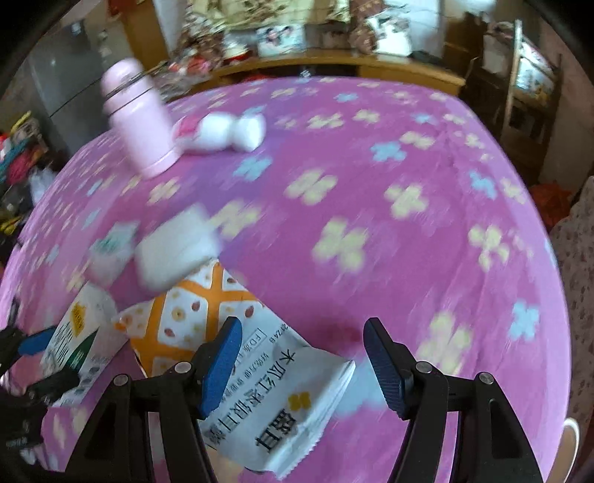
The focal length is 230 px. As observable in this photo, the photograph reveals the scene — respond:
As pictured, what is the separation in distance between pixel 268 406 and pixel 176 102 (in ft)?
2.333

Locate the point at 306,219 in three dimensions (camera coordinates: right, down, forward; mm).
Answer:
(6, -34, 173)

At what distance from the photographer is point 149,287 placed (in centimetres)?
13.4

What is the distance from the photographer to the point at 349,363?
10.6 centimetres

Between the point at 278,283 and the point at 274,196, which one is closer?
the point at 278,283

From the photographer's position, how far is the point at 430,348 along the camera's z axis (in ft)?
0.376

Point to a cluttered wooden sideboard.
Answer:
[334,67]

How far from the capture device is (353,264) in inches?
5.87

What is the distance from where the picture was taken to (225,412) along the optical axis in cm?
8.8

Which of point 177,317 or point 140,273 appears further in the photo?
point 140,273

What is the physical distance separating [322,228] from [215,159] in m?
0.166

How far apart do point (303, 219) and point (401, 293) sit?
89mm

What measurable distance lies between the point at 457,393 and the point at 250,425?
0.290 feet

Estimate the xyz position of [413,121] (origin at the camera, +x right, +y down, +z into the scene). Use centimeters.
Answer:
(16.1, -20.0, 24.8)

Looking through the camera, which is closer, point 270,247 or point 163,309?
point 163,309

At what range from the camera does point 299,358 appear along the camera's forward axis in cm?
10.9

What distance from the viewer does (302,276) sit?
0.149 m

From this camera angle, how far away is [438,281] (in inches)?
5.31
